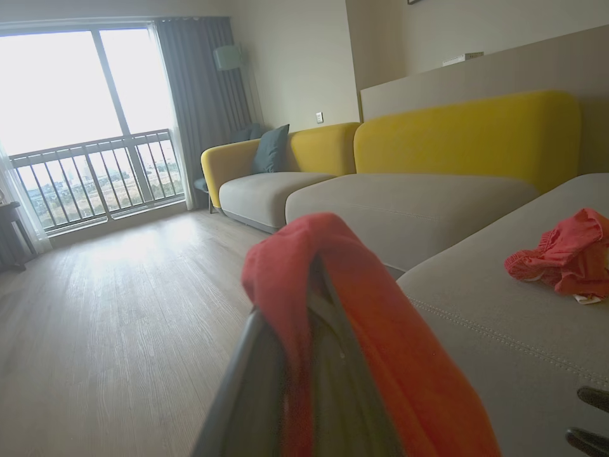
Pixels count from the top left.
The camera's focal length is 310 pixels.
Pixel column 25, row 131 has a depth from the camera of 279.2 centimetres.
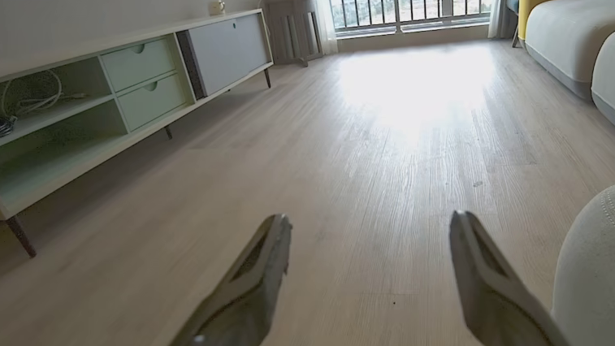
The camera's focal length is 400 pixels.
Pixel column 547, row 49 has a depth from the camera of 179.9 centimetres.
